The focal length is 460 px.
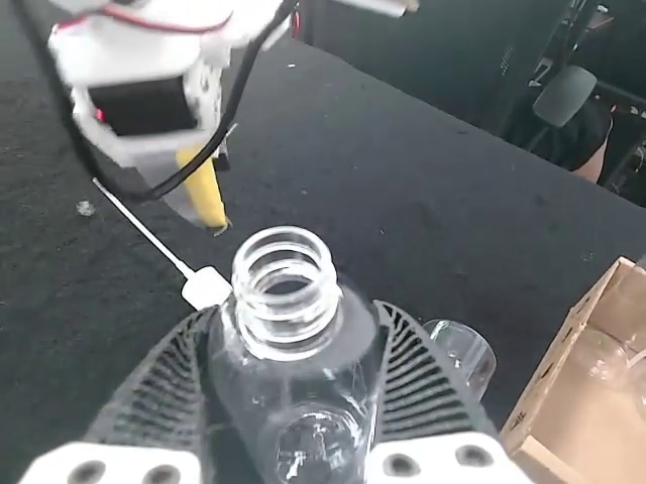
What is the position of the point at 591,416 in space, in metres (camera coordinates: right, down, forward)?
(0.141, 0.093, 0.237)

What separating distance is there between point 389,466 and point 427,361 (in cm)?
2.8

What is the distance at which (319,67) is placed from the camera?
0.429 m

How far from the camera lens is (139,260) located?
0.858ft

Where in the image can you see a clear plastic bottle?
(288, 293)

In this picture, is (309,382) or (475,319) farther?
(475,319)

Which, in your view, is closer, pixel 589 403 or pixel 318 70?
pixel 589 403

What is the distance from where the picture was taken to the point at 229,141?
34.0 cm

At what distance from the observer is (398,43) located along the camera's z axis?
0.702 meters

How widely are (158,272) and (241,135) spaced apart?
13.4 cm

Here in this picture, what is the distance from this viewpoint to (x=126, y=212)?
0.923ft

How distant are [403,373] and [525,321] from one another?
205mm

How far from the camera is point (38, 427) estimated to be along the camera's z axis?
199 mm

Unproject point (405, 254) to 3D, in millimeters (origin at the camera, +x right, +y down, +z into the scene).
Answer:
(56, 12, 293)

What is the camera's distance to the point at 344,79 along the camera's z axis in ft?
1.370

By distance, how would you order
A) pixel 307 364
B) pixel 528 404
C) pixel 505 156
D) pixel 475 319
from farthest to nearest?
pixel 505 156 → pixel 475 319 → pixel 528 404 → pixel 307 364

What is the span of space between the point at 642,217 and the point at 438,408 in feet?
1.130

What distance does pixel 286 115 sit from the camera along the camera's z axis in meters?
0.370
